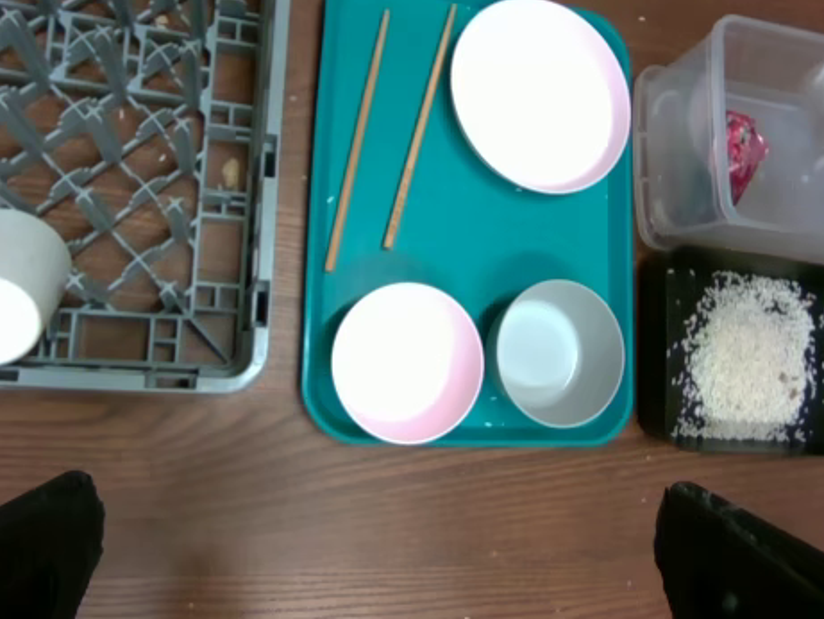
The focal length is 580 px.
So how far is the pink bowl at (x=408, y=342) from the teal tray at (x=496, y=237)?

about 0.134 m

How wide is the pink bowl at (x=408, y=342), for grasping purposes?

about 0.119 m

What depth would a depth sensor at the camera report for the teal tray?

about 0.521 m

